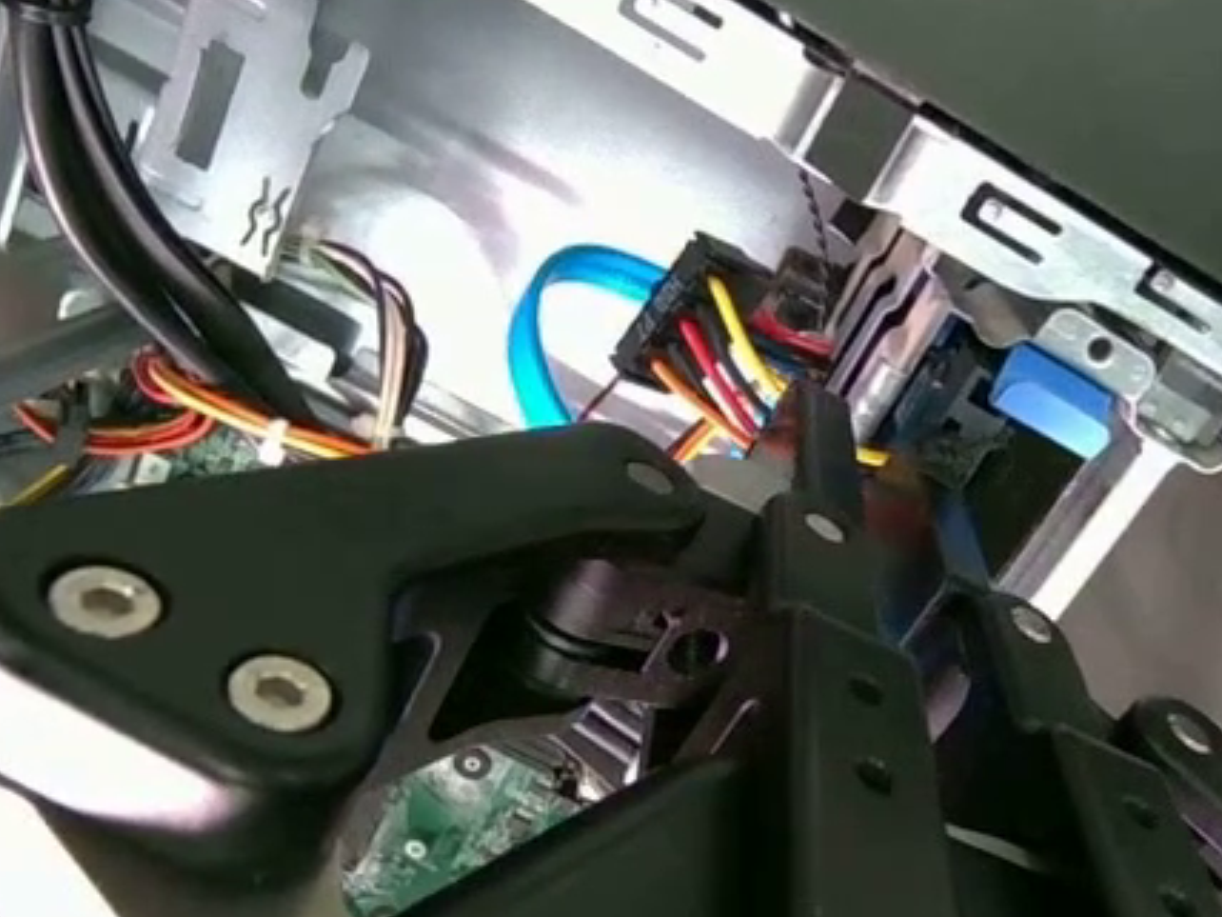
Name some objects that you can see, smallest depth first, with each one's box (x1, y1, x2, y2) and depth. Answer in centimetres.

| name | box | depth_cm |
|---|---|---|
| orange and red wire | [131, 351, 374, 460] | 23.0 |
| orange and red wire | [14, 403, 217, 460] | 28.3 |
| green circuit board | [123, 429, 260, 486] | 32.0 |

